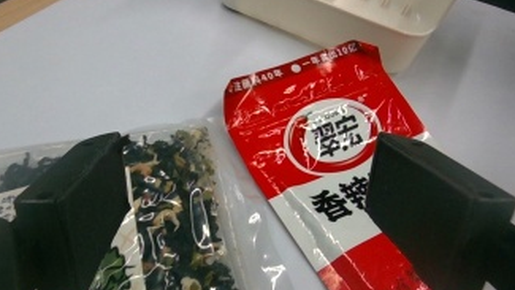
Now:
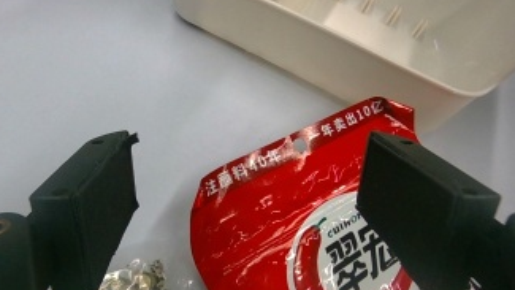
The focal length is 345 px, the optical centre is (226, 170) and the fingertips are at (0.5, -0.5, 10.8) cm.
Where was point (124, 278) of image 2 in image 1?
[185, 130]
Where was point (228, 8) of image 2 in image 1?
out of view
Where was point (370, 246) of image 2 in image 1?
[343, 131]
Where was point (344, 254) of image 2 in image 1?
[324, 134]
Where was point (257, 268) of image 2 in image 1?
[265, 136]
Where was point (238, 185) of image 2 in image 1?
[254, 88]
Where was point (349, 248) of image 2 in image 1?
[328, 131]
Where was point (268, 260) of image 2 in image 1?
[272, 133]
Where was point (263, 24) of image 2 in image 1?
[278, 2]
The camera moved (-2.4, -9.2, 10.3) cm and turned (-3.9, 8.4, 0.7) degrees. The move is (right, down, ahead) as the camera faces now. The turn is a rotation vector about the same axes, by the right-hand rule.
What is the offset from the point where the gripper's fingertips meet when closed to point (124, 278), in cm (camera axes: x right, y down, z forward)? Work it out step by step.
Match in image 1: (185, 130)
Lens distortion: small
Corrected for the turn = (185, 130) rotated by (3.9, -8.4, -0.7) degrees = (131, 105)
Parallax in y = 105 − 278 = -173 px
Pixels from centre = 105 − 170 = -65 px
Depth = (focal length × move down − pixels from centre × move ahead) ÷ parallax = (345 × (-9.2) − (-65) × 10.3) ÷ (-173) = (-3174 − (-669.5)) ÷ (-173) = -2504.5 ÷ (-173) = 14.5 cm
Right of the camera = (x − centre x) × depth ÷ focal length = (124 − 226) × 14.5 ÷ 345 = -4.3 cm
Down from the camera = (y − centre y) × depth ÷ focal length = (278 − 170) × 14.5 ÷ 345 = 4.5 cm
Offset = (right, down, depth) − fingertips = (-4.3, 4.5, 14.5) − (0.5, -0.5, 10.8) = (-4.8, 5.0, 3.7) cm
Would closing now pinch that exact spot? no
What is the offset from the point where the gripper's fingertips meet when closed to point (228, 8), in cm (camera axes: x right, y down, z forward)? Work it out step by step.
Match in image 1: out of view, so can't triangulate
Depth ≈ 22.8 cm
Right of the camera = (x − centre x) × depth ÷ focal length = (228 − 226) × 22.8 ÷ 345 = 0.1 cm
Down from the camera = (y − centre y) × depth ÷ focal length = (8 − 170) × 22.8 ÷ 345 = -10.7 cm
Offset = (right, down, depth) − fingertips = (0.1, -10.7, 22.8) − (0.5, -0.5, 10.8) = (-0.4, -10.2, 12.0) cm
Would closing now pinch that exact spot? no
